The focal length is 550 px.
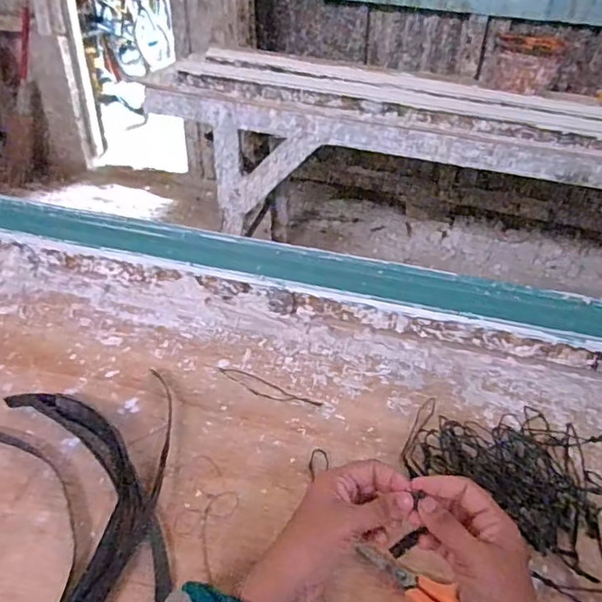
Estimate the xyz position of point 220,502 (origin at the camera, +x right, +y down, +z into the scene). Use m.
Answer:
(-0.073, 0.185, 0.512)

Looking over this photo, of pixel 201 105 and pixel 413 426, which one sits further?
pixel 201 105

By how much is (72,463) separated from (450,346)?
446 mm

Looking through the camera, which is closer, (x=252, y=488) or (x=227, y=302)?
(x=252, y=488)

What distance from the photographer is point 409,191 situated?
2.49m

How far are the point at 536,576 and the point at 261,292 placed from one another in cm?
44.0

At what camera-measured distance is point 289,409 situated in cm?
60.2

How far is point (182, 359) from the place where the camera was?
65.5 cm

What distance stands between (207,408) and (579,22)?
7.035ft

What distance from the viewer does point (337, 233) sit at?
2.43m

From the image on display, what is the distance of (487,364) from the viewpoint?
2.191 feet

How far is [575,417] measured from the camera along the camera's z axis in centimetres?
60.8

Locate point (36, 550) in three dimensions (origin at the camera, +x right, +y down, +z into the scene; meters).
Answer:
(-0.215, 0.204, 0.463)

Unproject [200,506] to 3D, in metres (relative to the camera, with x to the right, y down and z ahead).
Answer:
(-0.090, 0.187, 0.506)

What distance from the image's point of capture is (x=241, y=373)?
642mm

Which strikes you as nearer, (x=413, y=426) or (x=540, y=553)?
(x=540, y=553)

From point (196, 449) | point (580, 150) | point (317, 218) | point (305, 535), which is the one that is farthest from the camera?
point (317, 218)

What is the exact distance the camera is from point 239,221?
169.8 centimetres

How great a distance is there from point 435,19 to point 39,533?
2263 mm

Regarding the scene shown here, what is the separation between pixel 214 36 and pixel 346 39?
554 mm

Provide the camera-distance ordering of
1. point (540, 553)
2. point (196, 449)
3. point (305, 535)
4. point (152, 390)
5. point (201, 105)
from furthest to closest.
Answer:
1. point (201, 105)
2. point (152, 390)
3. point (196, 449)
4. point (540, 553)
5. point (305, 535)

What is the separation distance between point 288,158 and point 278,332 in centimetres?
95.7

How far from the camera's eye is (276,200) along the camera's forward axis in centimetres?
229.6
